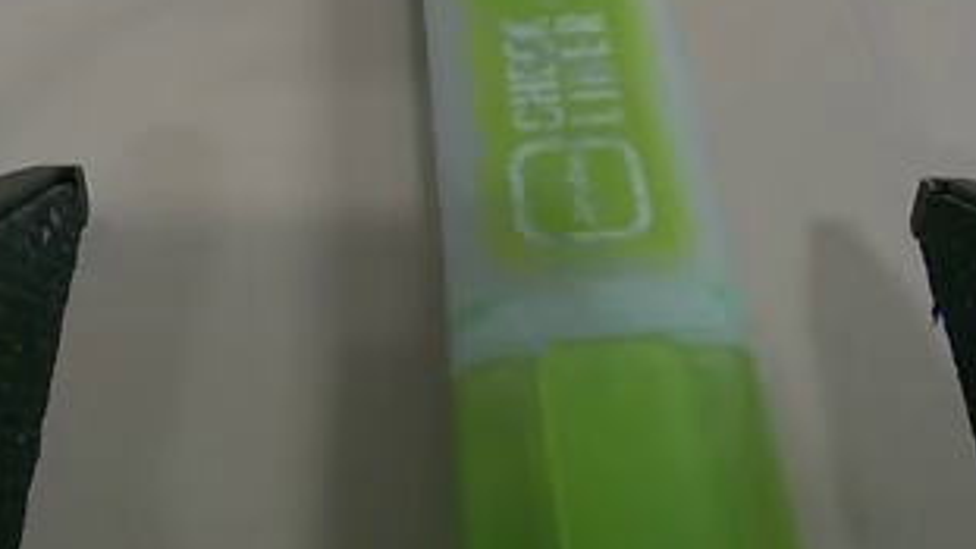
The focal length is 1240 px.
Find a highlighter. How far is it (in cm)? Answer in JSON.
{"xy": [597, 418], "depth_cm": 9.1}
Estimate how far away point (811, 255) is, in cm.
11.6
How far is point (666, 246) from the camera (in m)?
0.101
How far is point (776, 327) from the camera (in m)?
0.113
